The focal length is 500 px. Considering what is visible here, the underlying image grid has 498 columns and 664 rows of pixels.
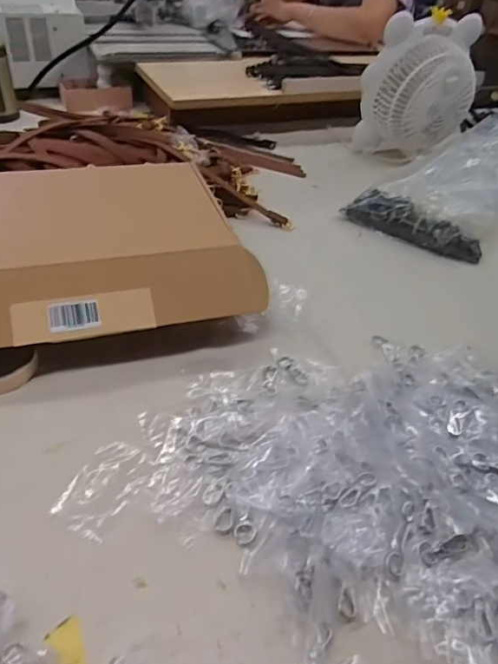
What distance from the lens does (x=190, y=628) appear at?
34.6cm

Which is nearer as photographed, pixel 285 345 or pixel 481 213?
pixel 285 345

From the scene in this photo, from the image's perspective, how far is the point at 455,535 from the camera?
40.1cm

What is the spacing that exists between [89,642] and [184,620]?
65mm

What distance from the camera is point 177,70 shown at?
1.21m

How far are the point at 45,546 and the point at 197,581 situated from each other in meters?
0.12

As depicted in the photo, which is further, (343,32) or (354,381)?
(343,32)

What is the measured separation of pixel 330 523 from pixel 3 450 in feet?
0.97

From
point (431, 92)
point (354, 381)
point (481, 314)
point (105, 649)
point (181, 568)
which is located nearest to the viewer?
point (105, 649)

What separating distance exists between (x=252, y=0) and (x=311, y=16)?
191 millimetres

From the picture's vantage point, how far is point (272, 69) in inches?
47.25

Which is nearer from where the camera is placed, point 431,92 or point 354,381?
point 354,381

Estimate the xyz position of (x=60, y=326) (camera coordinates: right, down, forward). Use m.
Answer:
(-0.190, -0.005, 0.500)

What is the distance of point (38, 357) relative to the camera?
522 millimetres

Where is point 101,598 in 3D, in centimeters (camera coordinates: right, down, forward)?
(-10.7, 19.3, 35.5)

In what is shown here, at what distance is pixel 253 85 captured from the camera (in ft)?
3.86

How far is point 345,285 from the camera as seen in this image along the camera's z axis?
0.76 meters

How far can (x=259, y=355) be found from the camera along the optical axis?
0.56 m

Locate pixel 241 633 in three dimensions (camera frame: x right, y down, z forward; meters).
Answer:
(-0.005, 0.211, 0.345)

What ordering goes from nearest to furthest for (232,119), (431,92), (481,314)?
(481,314) → (431,92) → (232,119)

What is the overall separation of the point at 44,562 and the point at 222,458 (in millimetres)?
163

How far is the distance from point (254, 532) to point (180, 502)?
0.214ft

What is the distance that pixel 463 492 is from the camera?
0.43 metres
